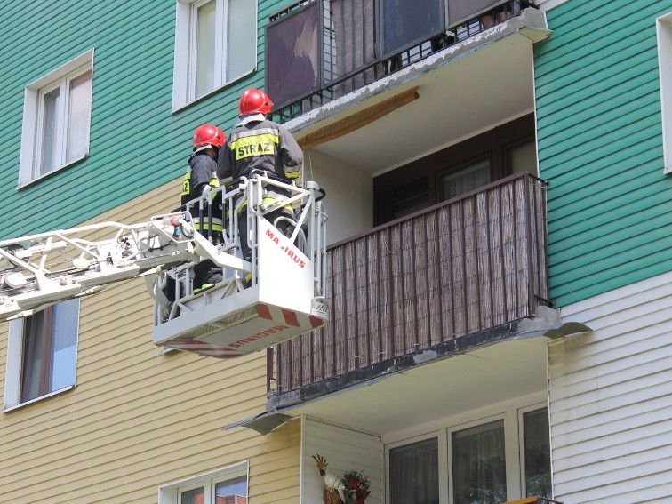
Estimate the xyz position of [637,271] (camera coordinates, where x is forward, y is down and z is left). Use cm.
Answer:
(1334, 17, -269)

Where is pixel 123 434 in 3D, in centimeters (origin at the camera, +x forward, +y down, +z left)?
(1820, 222, 259)

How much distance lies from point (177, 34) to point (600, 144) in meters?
7.76

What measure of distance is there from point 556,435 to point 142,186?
314 inches

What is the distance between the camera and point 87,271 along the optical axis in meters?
13.6

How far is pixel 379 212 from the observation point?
58.4 ft

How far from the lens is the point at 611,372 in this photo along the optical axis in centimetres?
1327

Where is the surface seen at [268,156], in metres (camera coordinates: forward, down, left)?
(14.16, -0.91, 0.64)

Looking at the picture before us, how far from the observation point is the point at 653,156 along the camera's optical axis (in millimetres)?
13553

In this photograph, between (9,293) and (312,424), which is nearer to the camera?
(9,293)

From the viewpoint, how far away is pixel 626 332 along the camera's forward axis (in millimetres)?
13280

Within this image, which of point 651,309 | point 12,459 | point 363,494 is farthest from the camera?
point 12,459

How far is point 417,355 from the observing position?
1439cm

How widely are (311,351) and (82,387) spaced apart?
4564mm

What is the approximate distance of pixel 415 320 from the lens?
14.7 metres

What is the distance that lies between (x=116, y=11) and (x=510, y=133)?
286 inches

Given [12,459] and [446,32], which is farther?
[12,459]

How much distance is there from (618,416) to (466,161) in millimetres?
4709

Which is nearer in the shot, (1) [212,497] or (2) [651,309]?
(2) [651,309]

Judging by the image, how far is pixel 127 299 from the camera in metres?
19.1

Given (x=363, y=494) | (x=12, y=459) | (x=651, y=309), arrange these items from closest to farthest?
(x=651, y=309) < (x=363, y=494) < (x=12, y=459)

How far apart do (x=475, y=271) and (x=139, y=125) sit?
7.22m

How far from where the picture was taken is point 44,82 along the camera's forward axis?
2238 centimetres
